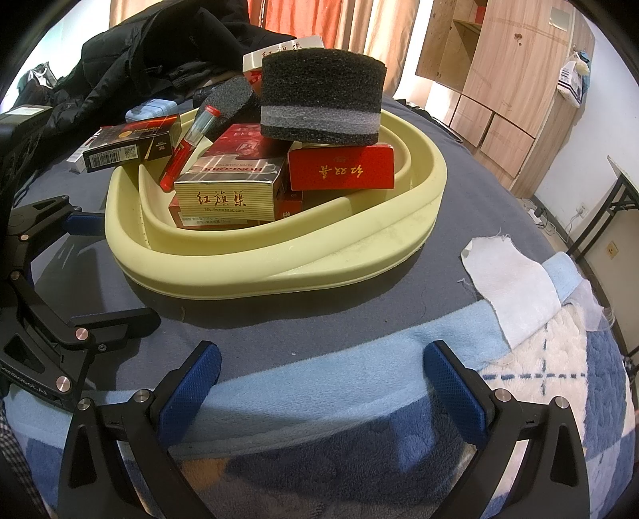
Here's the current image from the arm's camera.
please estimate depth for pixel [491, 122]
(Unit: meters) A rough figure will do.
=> 1.25 meters
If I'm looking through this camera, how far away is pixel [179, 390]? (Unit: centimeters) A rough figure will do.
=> 8 centimeters
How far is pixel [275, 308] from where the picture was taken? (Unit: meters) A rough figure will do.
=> 0.14 meters
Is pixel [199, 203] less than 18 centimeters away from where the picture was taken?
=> yes
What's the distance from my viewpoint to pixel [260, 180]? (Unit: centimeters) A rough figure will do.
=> 13 centimeters
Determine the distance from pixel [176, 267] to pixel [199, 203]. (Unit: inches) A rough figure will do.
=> 2 inches
